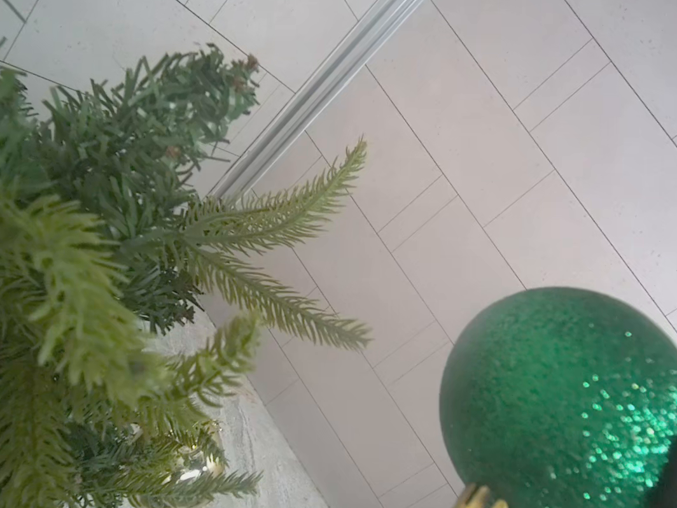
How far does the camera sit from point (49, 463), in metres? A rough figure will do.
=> 0.12 metres from the camera.
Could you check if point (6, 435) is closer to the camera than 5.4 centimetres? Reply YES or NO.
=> NO
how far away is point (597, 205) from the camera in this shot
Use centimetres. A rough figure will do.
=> About 57 centimetres from the camera.
